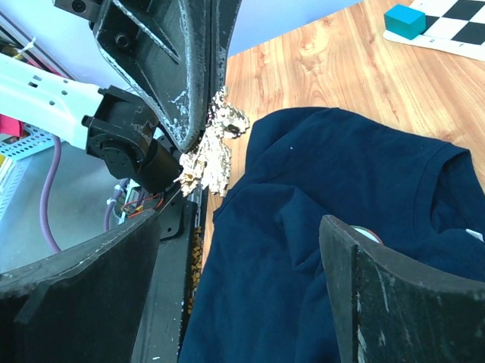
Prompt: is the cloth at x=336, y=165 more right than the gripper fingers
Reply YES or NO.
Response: YES.

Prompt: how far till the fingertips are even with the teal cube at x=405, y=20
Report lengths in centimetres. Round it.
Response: 35

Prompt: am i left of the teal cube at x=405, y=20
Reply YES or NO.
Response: YES.

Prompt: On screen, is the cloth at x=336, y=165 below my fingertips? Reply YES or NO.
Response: NO.

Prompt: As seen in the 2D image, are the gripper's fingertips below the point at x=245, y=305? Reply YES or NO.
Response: NO.

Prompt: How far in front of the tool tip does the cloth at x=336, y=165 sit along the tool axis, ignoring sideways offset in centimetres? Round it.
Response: 17

